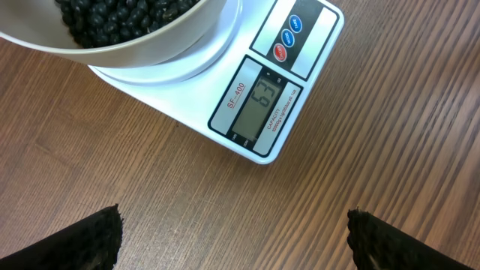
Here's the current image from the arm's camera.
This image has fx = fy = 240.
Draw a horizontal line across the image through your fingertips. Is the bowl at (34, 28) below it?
No
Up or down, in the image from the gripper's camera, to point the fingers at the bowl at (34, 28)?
Up
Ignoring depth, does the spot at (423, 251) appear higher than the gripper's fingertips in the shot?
No
